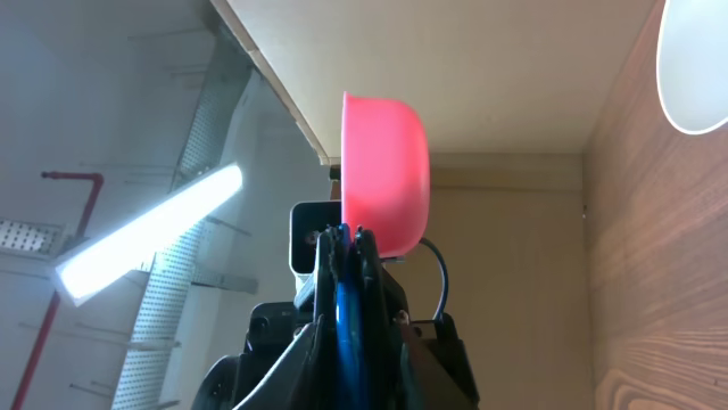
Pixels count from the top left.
Measured in 3D, the distance from the point at <261, 87> to the point at <148, 17> is 3 feet.
The z-distance from the camera to the point at <261, 87> is 9 feet.
The point at <319, 181> is at a depth of 9 feet.
The depth at the point at <54, 204> is 7 feet.
